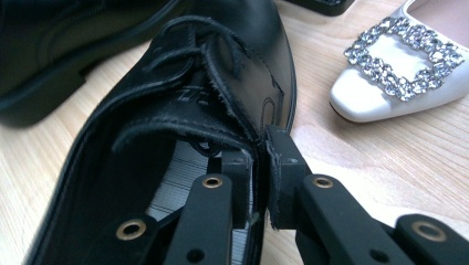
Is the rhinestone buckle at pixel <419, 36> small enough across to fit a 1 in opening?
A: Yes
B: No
B
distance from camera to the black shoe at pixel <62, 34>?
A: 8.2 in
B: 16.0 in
A
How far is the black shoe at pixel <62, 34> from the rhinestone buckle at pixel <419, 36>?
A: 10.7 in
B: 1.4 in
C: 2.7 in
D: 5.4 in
A
